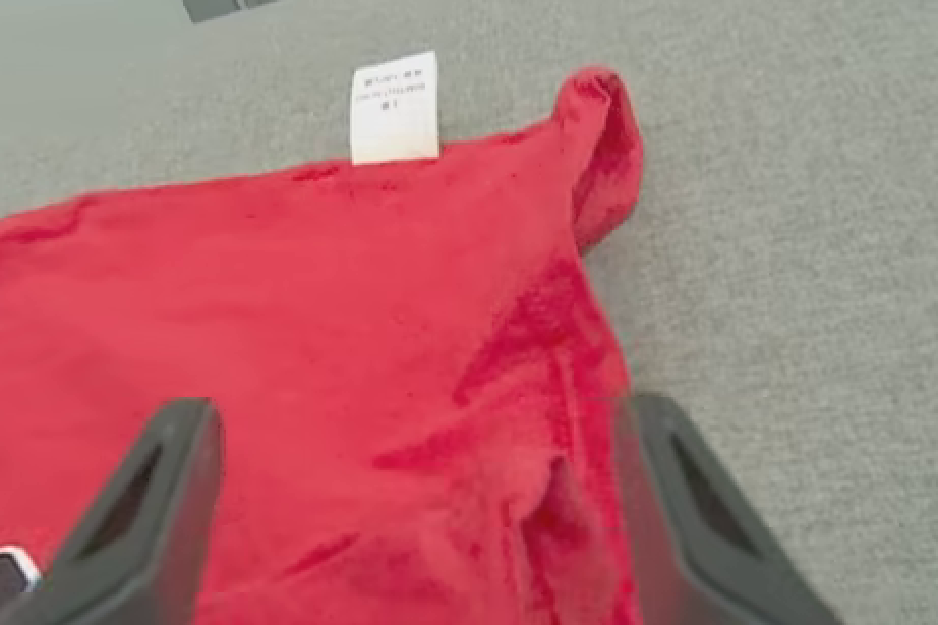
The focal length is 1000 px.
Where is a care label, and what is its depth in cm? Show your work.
Pixel: (391, 86)
Edges: (392, 62), (395, 160)
Size in pixels = √((395 - 392)² + (160 - 62)²) = 98 px
Physical size ≈ 2.9 cm
Depth = focal length × physical size / size in pixels = 1000 × 2.9 / 98 = 29.6 cm
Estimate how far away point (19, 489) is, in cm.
25.2
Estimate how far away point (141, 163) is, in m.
0.359
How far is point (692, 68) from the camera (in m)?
0.299
